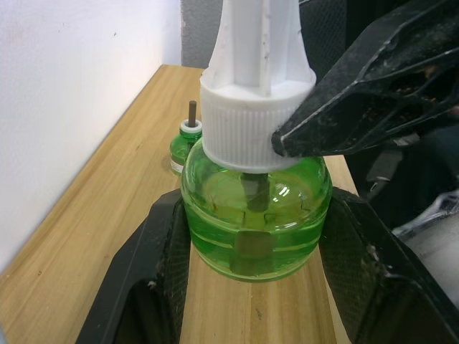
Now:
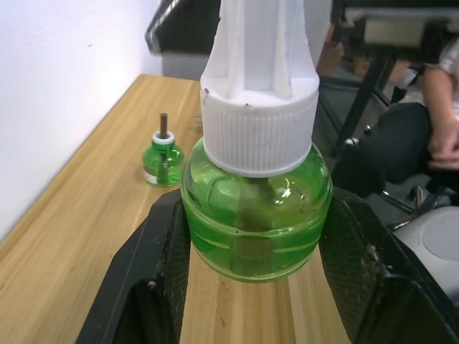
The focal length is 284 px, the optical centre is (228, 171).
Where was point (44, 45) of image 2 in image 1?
[72, 33]
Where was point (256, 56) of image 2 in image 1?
moved
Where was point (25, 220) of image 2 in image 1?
[57, 208]
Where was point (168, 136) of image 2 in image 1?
[196, 124]
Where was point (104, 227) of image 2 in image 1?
[134, 216]
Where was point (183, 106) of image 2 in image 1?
hidden
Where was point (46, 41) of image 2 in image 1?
[74, 30]
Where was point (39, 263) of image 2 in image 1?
[73, 251]
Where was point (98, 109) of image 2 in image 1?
[122, 99]
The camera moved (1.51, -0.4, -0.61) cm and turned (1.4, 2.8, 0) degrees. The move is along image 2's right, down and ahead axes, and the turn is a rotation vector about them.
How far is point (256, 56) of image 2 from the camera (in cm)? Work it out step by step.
In image 1: it moved, so can't triangulate
Depth by eye ≈ 5.7 cm
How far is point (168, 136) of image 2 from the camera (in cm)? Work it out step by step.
In image 1: (196, 124)
Lens distortion: small
With the camera's turn undone = (196, 124) rotated by (-1.4, -2.8, 0) degrees = (182, 131)
Parallax in x = 182 − 168 = 14 px
Pixels from centre = 182 − 228 = -46 px
Depth = (focal length × move right − pixels from centre × move ahead) ÷ parallax = (284 × 1.51 − (-46) × (-0.61)) ÷ 14 = (428.84 − 28.06) ÷ 14 = 400.78 ÷ 14 = 28.6 cm
